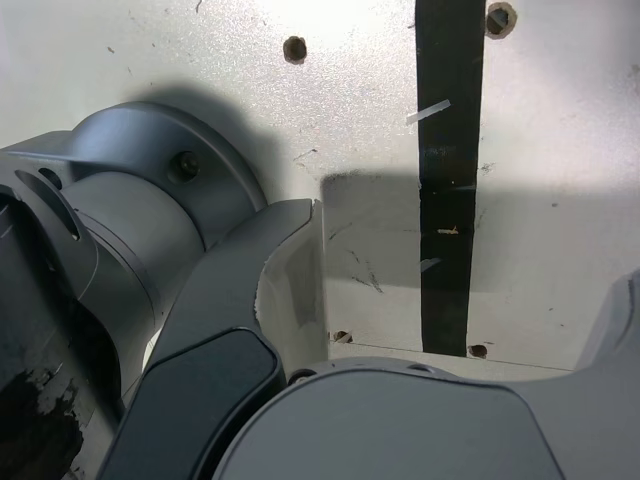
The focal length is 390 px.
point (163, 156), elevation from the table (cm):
1.6
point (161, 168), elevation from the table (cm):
1.9
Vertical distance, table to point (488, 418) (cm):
10.7
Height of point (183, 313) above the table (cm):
9.6
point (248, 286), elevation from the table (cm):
8.7
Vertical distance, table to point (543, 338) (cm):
0.0
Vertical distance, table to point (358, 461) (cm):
11.7
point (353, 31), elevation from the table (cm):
0.0
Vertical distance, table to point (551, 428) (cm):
10.6
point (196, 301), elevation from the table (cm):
9.3
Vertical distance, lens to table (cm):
14.4
